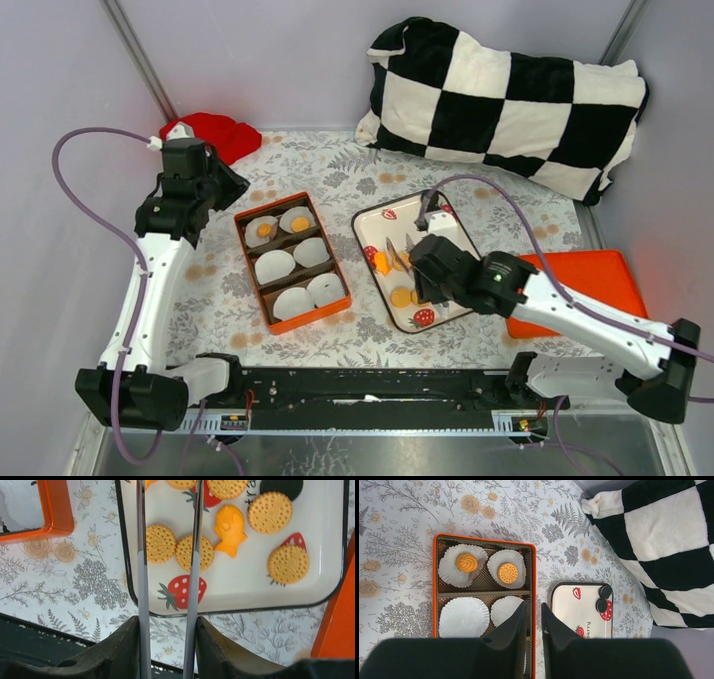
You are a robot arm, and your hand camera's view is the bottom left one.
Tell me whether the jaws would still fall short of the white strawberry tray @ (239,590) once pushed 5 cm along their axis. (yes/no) Yes
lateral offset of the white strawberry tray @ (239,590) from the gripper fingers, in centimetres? 9.4 cm right
